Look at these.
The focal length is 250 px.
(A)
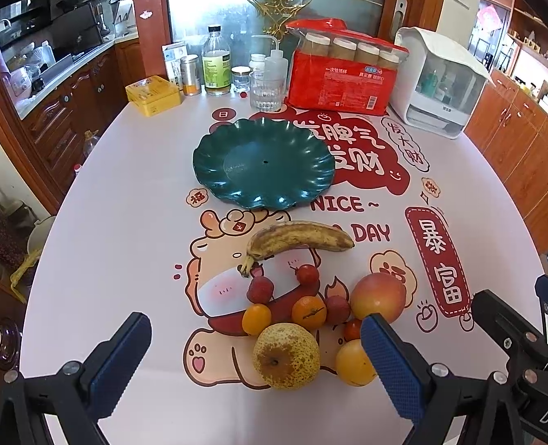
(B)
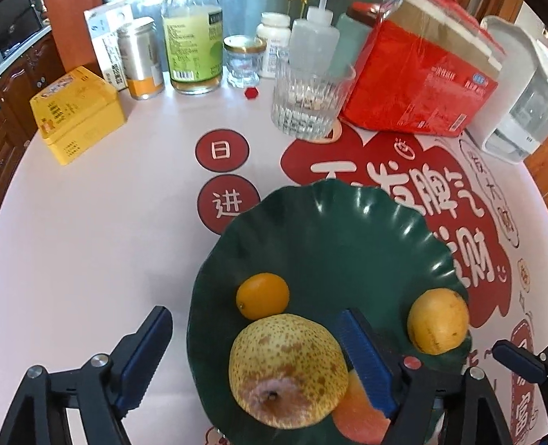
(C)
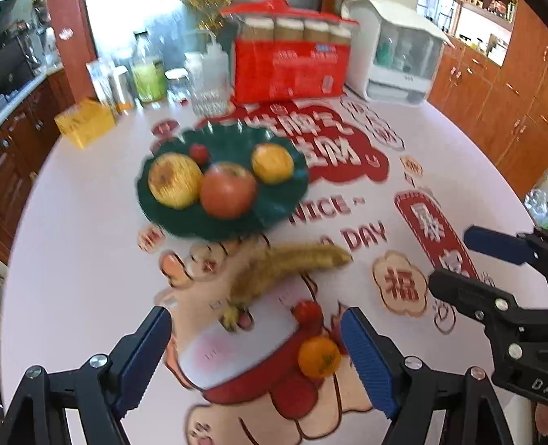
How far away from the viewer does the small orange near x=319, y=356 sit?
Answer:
19.5 cm
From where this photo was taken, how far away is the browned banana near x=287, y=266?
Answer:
25.0 cm
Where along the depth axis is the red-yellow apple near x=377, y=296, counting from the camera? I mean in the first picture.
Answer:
25.2 cm
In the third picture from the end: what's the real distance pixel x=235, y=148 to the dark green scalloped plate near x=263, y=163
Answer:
6.6 cm
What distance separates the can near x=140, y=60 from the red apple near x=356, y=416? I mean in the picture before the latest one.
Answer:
40.3 cm
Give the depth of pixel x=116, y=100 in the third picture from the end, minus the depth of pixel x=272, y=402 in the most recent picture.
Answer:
139.0 cm
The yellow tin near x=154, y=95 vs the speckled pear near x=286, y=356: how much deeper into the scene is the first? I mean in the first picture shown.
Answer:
30.5 cm
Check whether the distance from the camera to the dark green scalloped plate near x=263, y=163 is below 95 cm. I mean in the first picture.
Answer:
yes
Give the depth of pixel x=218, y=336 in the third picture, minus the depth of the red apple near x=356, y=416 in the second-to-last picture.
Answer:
12.0 cm
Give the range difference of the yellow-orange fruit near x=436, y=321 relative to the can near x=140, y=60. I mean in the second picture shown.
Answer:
-9.0 cm
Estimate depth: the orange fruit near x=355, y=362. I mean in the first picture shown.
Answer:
21.7 cm
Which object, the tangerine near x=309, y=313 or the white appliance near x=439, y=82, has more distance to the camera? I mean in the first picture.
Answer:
the white appliance
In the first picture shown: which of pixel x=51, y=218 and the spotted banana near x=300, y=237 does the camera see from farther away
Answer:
pixel x=51, y=218
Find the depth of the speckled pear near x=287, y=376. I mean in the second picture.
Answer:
10.4 cm
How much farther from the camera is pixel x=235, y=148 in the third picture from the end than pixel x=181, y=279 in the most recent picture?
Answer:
18.9 cm
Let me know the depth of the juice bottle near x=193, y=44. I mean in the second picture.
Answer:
22.5 cm
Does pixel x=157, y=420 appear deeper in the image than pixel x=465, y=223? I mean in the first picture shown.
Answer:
no
